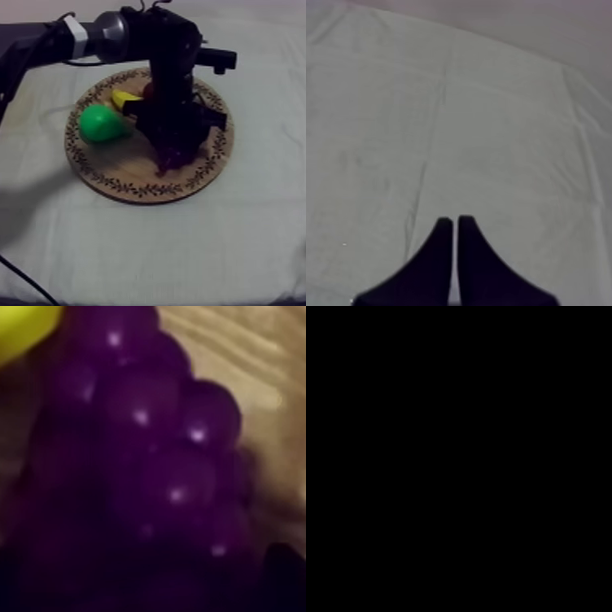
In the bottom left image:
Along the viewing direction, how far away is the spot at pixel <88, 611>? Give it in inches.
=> 3.9 inches
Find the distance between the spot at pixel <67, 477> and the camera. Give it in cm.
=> 9.7 centimeters
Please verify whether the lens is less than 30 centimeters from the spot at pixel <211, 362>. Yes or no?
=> Yes
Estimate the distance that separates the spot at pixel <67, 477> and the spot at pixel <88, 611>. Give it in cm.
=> 2.7 centimeters
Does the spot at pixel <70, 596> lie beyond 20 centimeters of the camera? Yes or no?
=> No
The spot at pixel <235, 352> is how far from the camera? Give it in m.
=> 0.137 meters
